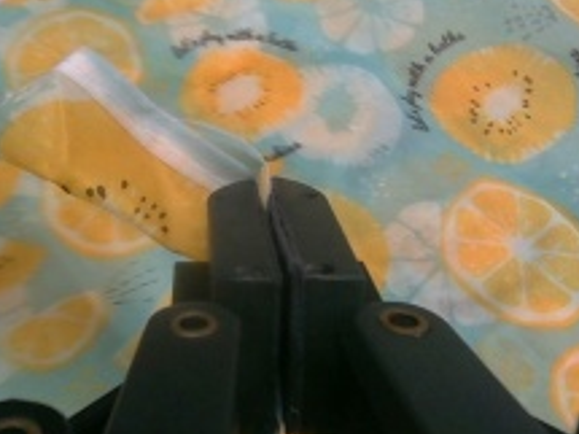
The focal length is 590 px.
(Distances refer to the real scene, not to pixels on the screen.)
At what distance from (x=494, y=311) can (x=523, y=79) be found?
0.090m

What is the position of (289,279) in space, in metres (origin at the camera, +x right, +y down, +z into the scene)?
(0.000, 0.009, 0.083)

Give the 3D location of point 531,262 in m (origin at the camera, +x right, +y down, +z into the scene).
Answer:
(0.074, 0.014, 0.193)

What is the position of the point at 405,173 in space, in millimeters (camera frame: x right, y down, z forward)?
(38, -15, 205)

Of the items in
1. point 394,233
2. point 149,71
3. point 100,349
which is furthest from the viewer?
point 149,71

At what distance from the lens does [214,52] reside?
227 millimetres

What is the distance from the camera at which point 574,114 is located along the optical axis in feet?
0.710

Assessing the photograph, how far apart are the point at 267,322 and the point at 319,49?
0.560 feet

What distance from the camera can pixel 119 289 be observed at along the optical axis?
175 mm

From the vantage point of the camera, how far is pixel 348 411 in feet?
0.264

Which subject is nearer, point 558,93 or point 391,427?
point 391,427

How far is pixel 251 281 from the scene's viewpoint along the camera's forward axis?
0.081m

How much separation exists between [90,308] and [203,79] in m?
0.098

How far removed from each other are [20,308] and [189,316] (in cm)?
11.9

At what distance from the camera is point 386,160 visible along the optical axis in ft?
0.680

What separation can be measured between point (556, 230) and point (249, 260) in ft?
0.475

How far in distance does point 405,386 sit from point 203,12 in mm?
206

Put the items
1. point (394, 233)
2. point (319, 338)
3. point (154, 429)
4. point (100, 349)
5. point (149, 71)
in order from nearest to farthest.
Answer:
1. point (154, 429)
2. point (319, 338)
3. point (100, 349)
4. point (394, 233)
5. point (149, 71)

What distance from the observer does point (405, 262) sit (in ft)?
0.622

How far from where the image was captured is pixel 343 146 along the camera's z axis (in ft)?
0.685

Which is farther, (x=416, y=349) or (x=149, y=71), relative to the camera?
(x=149, y=71)

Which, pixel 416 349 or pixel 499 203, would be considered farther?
pixel 499 203

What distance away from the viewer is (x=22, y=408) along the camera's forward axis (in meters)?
0.058
